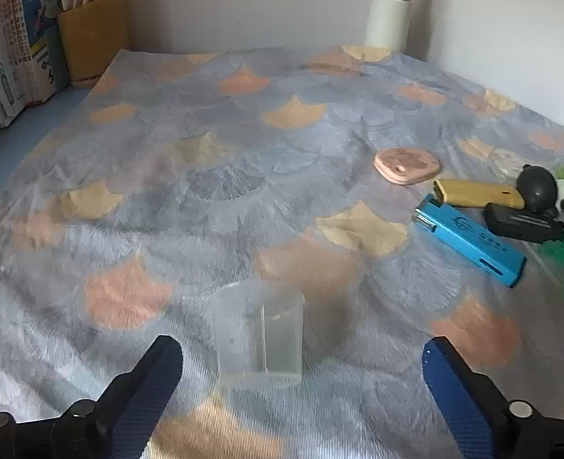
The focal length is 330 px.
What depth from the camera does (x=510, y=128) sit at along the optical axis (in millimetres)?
321

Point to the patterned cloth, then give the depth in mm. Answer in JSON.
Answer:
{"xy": [141, 190], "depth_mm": 216}

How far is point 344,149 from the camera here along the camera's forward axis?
0.252 meters

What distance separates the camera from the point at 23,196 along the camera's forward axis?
21.5cm

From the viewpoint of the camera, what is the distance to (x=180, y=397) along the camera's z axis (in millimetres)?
125

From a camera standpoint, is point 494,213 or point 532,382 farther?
point 494,213

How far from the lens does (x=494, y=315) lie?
156 millimetres

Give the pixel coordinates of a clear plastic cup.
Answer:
[259,332]

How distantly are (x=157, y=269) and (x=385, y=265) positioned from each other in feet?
0.413

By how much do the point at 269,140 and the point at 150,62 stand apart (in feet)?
0.774

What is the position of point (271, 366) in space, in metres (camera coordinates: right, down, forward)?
(-0.005, 0.060, 0.137)

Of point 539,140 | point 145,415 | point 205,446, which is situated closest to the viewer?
point 145,415

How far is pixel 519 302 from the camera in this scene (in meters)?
0.161

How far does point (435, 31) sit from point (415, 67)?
0.112 meters

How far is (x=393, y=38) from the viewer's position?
30.7 centimetres

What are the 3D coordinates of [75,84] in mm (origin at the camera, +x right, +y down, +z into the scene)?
(-286, -204, 365)

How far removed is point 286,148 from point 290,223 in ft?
0.267

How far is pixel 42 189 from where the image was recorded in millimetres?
220

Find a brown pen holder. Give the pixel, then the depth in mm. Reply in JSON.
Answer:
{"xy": [93, 36], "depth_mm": 334}

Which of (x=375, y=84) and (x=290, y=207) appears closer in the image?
(x=290, y=207)

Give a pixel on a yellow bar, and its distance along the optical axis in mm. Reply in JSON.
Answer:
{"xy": [477, 193], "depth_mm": 215}
